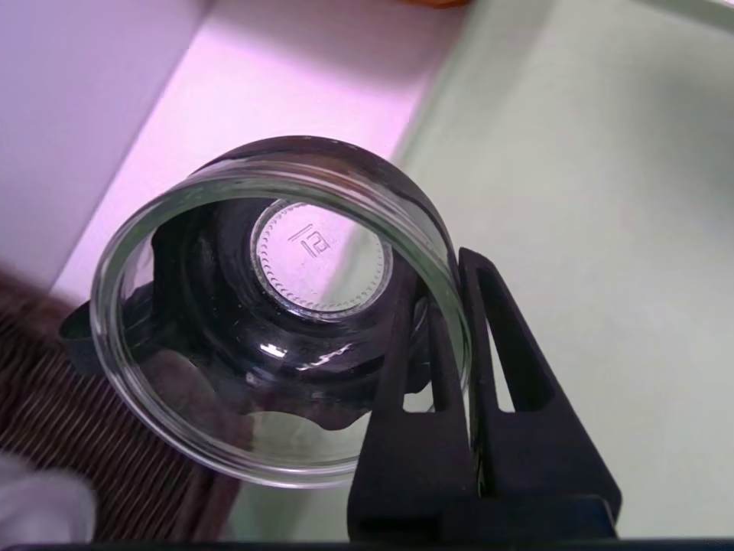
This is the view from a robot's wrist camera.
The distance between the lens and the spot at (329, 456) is 0.117 metres.
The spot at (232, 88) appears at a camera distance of 0.324 metres.
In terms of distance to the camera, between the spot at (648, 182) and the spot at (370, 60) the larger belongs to the spot at (370, 60).
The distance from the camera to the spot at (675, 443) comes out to 0.233 metres.
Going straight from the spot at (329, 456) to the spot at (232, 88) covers 0.274 metres.
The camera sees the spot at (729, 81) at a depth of 0.257 metres.
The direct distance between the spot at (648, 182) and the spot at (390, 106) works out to 0.154 metres.
